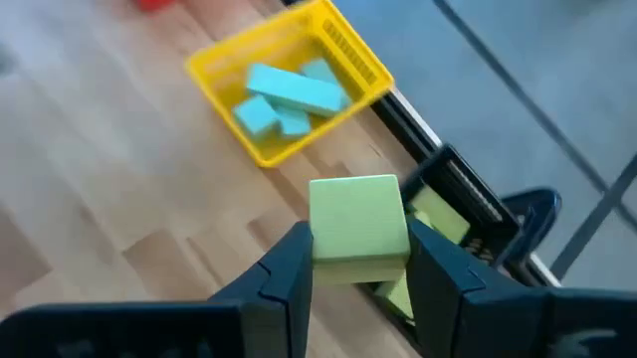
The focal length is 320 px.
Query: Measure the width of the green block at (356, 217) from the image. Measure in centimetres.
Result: Around 2.8 cm across.
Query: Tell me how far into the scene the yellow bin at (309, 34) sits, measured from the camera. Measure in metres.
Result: Looks like 0.341 m.
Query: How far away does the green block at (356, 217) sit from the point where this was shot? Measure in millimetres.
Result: The depth is 100 mm.
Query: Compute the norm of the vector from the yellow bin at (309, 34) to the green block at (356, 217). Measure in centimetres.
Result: Estimated: 29.4 cm.
